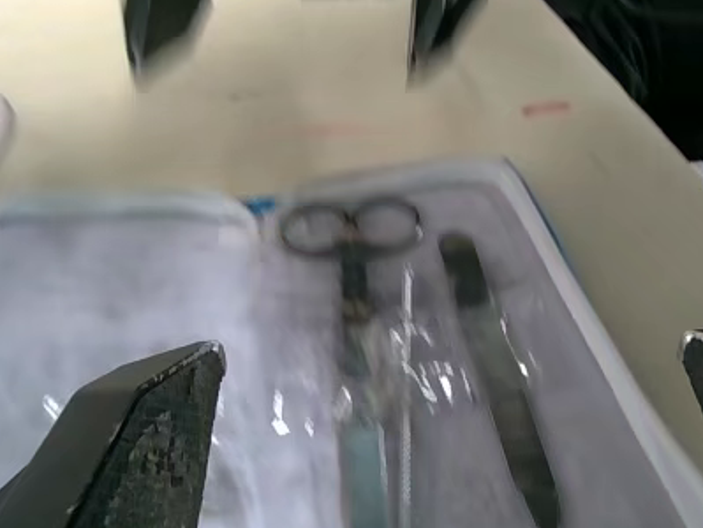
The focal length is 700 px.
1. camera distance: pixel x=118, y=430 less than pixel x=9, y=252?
yes
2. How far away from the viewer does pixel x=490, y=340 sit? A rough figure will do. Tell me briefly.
The camera sees pixel x=490, y=340 at a depth of 7 inches.
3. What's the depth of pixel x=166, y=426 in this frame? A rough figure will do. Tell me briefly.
Pixel x=166, y=426 sits 3 inches from the camera.
